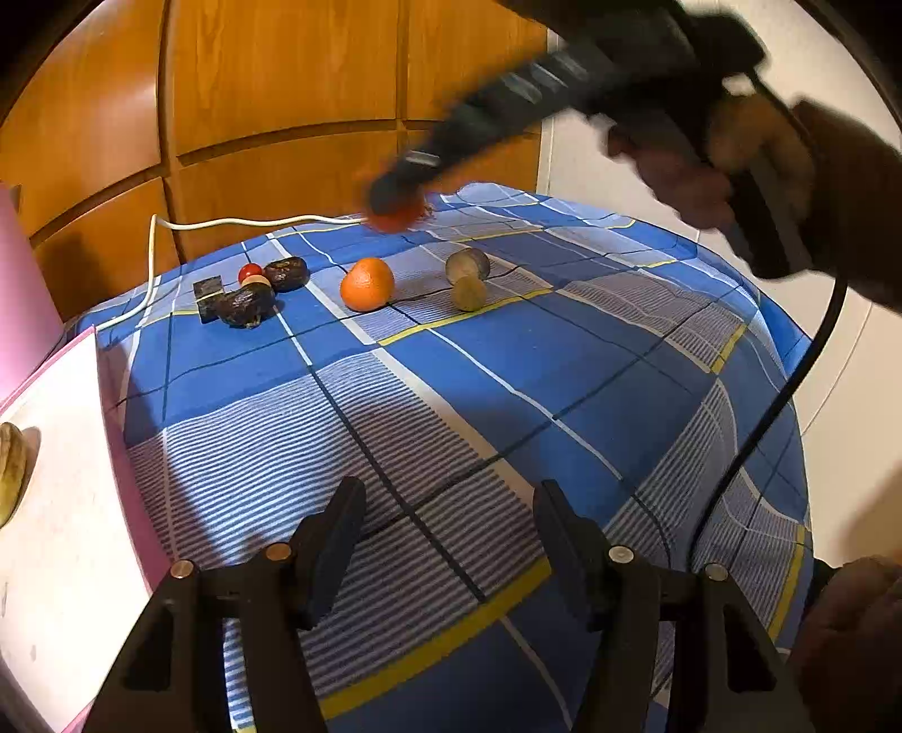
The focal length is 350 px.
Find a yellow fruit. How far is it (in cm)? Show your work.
Pixel: (468, 294)
Edge pixels: (451, 293), (486, 293)
Apparent size = 486 − 451 = 35 px
True size ≈ 2.5 cm
Distance = focal length × true size / apparent size = 350 × 2.5 / 35 = 25.0 cm
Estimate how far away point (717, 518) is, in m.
0.119
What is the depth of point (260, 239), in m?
0.392
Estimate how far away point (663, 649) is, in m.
0.078
